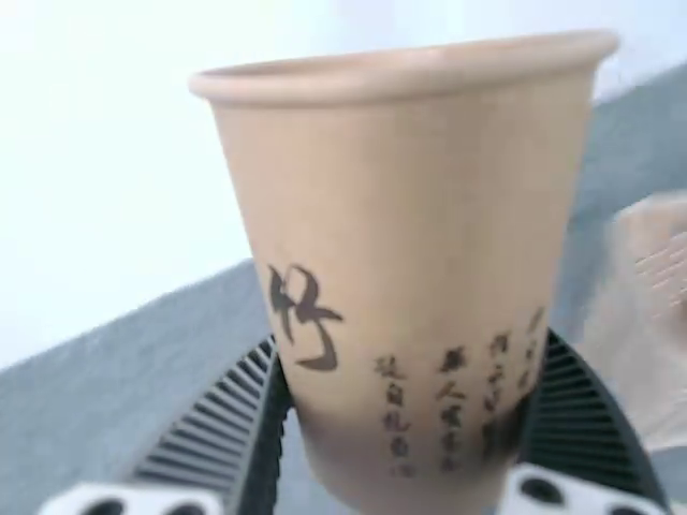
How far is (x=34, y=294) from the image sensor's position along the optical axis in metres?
0.392

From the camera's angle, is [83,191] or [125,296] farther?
[125,296]

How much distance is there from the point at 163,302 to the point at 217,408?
36.9cm

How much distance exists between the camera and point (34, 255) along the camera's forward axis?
14.34 inches

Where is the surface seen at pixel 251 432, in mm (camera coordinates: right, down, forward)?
(-16, 32, 89)

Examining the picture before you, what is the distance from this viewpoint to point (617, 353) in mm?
242

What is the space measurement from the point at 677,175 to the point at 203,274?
1.305 ft

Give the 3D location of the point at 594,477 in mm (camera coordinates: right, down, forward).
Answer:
(40, 34, 76)

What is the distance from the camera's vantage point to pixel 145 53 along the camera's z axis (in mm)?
283

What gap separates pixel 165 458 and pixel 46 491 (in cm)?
37.4

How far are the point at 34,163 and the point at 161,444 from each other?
0.294m

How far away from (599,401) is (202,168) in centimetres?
31.5

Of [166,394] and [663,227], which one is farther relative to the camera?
[166,394]

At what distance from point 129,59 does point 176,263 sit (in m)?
0.180

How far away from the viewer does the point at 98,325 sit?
440 millimetres

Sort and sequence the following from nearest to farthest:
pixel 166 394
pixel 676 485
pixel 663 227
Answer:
pixel 663 227
pixel 676 485
pixel 166 394

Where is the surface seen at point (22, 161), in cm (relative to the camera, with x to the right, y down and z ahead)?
(-20.2, -6.1, 30.8)

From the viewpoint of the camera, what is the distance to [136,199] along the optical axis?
0.355 metres

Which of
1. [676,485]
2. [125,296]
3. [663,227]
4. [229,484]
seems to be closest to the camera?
[229,484]

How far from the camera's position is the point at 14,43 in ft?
0.846

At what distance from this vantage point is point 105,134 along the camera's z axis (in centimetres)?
31.2

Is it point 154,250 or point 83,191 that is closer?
point 83,191

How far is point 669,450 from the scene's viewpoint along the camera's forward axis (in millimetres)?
290
